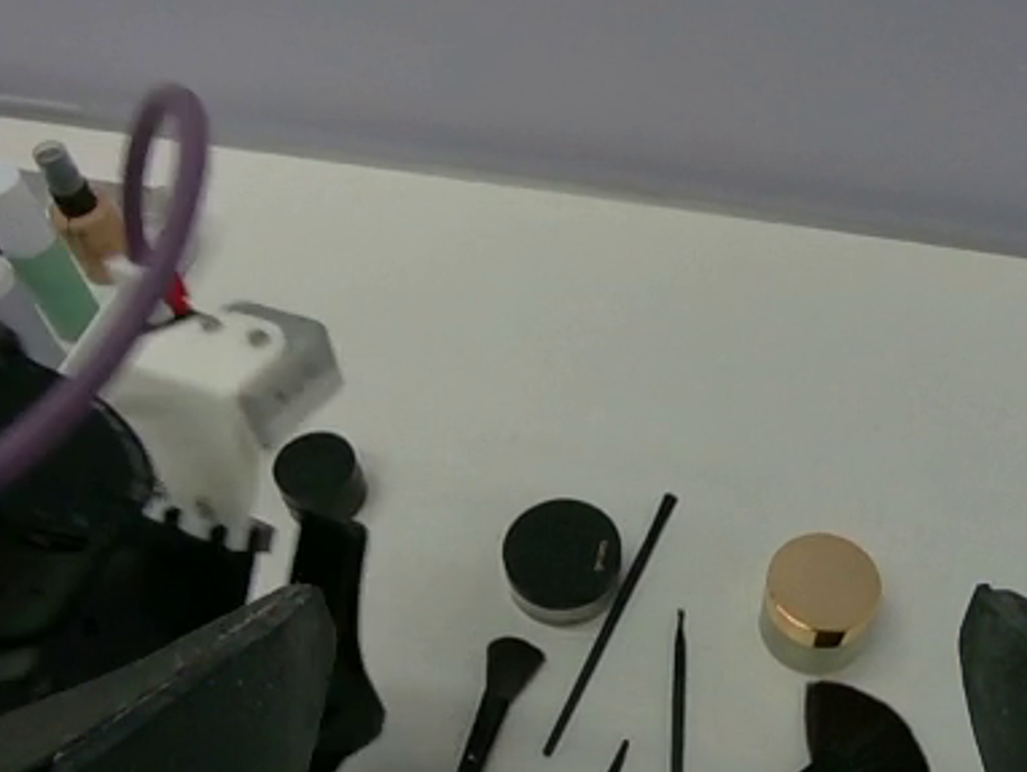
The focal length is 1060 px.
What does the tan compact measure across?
0.052 m
